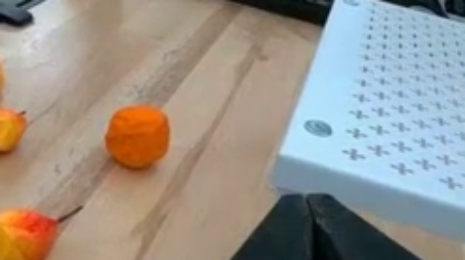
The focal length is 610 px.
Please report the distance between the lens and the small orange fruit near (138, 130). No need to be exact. 0.39 metres.
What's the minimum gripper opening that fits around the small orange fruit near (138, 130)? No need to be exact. 0.04 metres.
